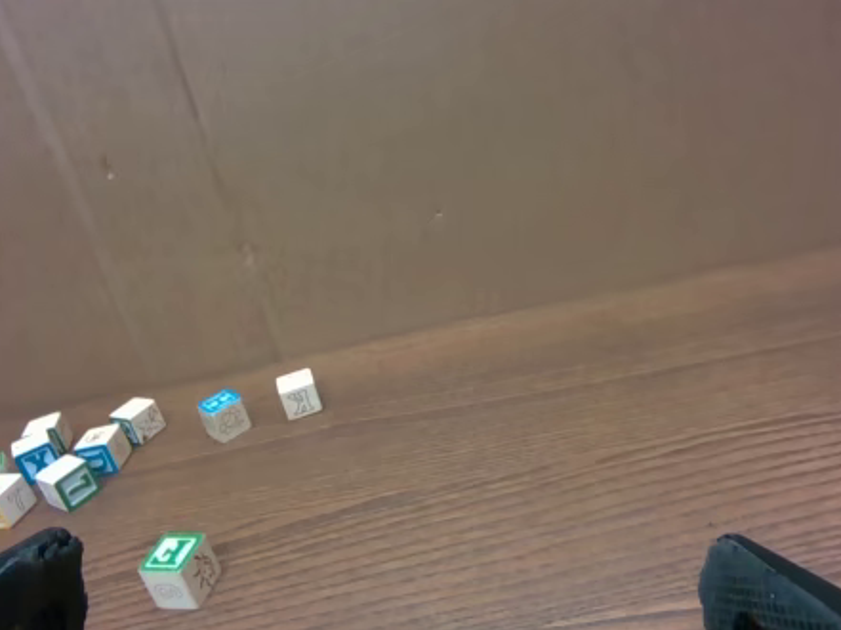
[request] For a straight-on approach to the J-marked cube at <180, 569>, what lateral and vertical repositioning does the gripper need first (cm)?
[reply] 12.8 centimetres to the left and 19.0 centimetres down, roughly.
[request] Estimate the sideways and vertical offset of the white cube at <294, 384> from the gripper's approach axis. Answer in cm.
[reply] In the gripper's frame, pointing the fingers straight at the white cube at <294, 384> calls for a shift of 9.6 centimetres to the left and 18.0 centimetres down.
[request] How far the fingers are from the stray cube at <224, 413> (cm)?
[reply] I estimate 44.3 centimetres.
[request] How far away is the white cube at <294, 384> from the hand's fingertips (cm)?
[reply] Approximately 43.4 centimetres.
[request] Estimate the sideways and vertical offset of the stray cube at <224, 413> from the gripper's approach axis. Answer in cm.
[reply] The alignment correction needed for the stray cube at <224, 413> in the gripper's frame is 15.3 centimetres to the left and 19.8 centimetres down.
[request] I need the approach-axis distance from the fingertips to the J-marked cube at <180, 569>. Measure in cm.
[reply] Estimated 18.7 centimetres.
